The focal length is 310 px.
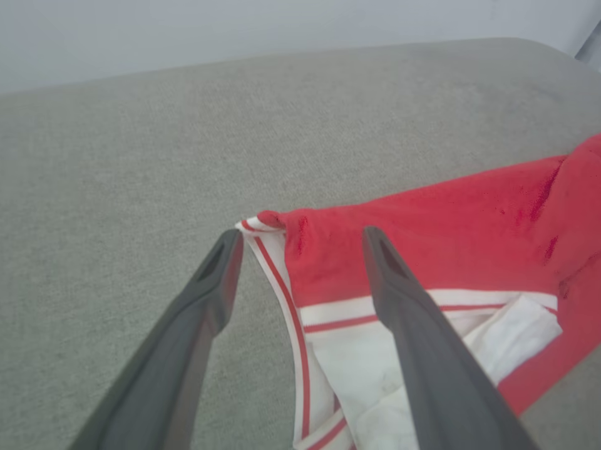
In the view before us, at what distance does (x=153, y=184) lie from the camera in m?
0.247

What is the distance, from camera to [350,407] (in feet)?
0.526

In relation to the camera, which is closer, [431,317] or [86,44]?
[431,317]

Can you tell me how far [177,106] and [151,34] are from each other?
0.996 ft

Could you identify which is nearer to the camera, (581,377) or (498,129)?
(581,377)

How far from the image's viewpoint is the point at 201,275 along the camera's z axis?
0.084 meters

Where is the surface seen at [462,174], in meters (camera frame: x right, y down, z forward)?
(0.149, -0.047, 0.270)

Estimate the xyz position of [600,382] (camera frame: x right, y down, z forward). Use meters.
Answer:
(0.198, 0.105, 0.185)

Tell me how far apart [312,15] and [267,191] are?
0.493 meters

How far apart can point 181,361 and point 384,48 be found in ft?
1.599

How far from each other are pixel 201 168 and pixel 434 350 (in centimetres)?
23.7

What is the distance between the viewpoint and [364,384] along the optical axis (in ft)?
0.534

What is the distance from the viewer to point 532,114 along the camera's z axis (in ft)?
1.113

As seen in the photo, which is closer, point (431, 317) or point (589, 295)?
point (431, 317)

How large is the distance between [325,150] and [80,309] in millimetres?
215

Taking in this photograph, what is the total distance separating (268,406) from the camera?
168 millimetres

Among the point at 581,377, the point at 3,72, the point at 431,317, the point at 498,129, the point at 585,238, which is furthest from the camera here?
the point at 3,72

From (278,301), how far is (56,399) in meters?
0.125

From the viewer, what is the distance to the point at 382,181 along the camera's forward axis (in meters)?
0.259

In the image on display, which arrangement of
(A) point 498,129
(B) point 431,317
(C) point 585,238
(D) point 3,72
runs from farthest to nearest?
(D) point 3,72 > (A) point 498,129 > (C) point 585,238 > (B) point 431,317

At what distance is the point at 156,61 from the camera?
0.540m

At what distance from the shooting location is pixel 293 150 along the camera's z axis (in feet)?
0.907

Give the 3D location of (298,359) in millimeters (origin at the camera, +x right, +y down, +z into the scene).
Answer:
(0, 78, 180)
